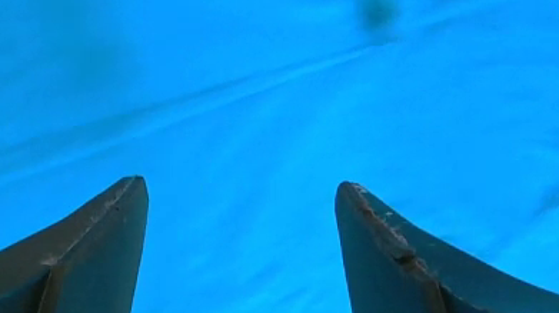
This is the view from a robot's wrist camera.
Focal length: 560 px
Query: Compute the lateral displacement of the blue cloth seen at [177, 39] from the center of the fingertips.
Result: 3.7 cm to the left
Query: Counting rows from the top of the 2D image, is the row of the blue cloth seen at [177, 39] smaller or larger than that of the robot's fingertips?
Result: smaller
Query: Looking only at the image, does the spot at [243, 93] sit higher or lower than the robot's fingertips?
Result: higher
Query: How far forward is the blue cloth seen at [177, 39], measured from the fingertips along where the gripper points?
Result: 14.6 cm
